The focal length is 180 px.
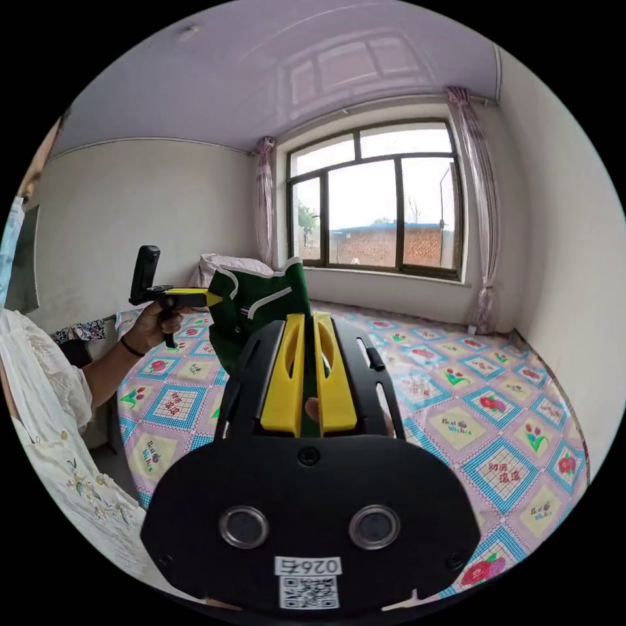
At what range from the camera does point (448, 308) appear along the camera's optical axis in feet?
4.919

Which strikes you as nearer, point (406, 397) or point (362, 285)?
point (406, 397)

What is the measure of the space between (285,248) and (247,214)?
33.15 inches

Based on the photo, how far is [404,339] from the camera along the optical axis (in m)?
1.264

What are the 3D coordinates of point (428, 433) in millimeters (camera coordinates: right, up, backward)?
(410, -426, -508)

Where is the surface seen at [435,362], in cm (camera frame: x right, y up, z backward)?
(72.6, -28.3, -94.3)

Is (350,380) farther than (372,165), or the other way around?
(372,165)

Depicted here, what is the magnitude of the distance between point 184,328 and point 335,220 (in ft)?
6.705

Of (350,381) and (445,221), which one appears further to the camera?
(445,221)

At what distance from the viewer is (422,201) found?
4.894 ft

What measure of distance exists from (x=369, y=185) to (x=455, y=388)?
2092 mm

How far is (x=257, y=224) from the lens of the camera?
2.358 metres

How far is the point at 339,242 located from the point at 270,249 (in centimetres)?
98.2

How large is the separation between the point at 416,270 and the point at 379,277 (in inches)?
16.15

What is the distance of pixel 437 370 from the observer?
0.873 metres

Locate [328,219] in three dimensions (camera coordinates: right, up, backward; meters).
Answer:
(0.179, 1.200, -2.122)

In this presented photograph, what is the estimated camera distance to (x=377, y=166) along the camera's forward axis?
159.5 cm

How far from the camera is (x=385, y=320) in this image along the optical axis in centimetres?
164.2

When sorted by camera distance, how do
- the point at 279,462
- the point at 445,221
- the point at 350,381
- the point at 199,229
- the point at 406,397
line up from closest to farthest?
1. the point at 279,462
2. the point at 350,381
3. the point at 406,397
4. the point at 445,221
5. the point at 199,229

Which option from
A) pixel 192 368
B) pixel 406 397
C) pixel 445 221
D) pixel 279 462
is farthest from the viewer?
pixel 445 221

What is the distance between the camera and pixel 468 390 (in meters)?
0.673

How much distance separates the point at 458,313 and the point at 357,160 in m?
2.009

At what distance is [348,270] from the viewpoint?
1.984 metres
